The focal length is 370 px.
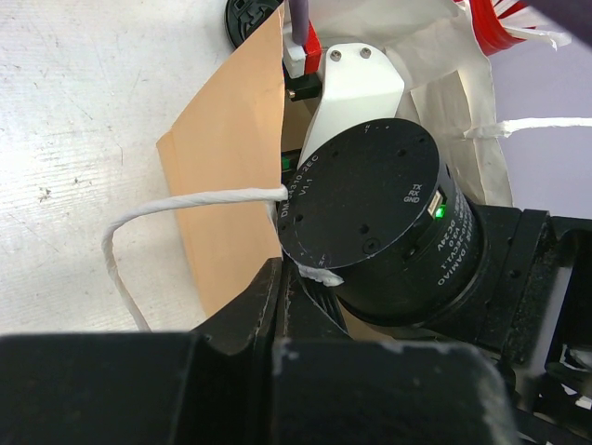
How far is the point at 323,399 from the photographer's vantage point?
30 millimetres

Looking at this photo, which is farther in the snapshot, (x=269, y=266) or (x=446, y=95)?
(x=446, y=95)

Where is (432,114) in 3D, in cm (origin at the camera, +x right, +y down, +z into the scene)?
(7.9, -6.2, 21.2)

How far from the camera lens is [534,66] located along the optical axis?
580 mm

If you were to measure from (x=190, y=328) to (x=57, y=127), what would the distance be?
0.729 feet

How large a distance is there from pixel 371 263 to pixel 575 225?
0.081 meters

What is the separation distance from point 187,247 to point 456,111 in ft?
0.874

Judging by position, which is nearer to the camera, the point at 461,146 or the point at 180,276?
the point at 461,146

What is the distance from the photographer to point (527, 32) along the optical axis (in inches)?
15.14

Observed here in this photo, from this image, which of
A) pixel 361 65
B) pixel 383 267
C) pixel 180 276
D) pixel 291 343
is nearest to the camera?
pixel 291 343

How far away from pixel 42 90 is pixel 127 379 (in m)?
0.366

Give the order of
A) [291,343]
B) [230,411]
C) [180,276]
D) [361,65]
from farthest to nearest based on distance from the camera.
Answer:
[180,276] > [361,65] > [230,411] > [291,343]

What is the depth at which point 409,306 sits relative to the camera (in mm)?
119

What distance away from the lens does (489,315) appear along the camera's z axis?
11.8 cm

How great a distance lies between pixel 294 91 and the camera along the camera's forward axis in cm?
18.0

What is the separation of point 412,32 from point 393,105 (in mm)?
39

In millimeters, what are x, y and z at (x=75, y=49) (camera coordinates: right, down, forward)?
(-196, -153, 321)

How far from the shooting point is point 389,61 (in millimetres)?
191

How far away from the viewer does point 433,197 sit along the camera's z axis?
10.0cm

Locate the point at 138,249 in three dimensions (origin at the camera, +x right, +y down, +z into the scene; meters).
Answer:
(-0.151, 0.025, 0.346)

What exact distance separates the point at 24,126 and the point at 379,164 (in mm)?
320

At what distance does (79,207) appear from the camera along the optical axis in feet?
1.056

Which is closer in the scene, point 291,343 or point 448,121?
point 291,343
